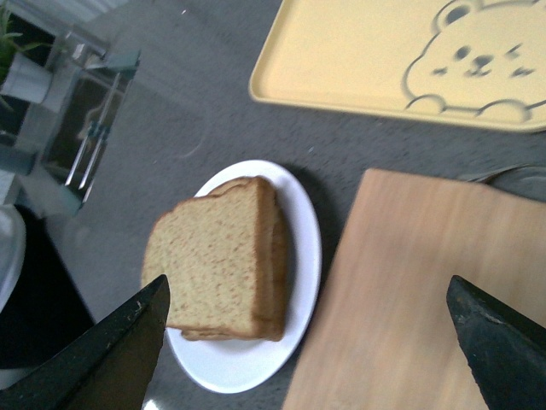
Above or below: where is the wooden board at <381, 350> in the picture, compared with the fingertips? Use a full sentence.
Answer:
In the picture, the wooden board at <381, 350> is below the fingertips.
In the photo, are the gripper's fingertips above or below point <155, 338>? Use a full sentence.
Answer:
The gripper's fingertips appear above point <155, 338> in the photo.
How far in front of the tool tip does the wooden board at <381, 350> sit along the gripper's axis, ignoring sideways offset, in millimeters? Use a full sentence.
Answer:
Along the gripper's pointing direction, the wooden board at <381, 350> lies ahead of the fingertips by 59 mm.
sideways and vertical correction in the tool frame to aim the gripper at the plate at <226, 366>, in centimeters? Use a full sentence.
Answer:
The alignment correction needed for the plate at <226, 366> in the gripper's frame is 5 cm left and 17 cm down.
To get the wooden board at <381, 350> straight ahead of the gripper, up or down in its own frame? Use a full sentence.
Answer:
In gripper coordinates, the vertical direction toward the wooden board at <381, 350> is down.
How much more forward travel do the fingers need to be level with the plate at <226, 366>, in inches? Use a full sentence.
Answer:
Depth-wise, along the approach, the plate at <226, 366> lies in front of the fingers by 4 in.
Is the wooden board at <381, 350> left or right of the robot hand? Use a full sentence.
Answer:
Relative to the gripper, the wooden board at <381, 350> is on the right.
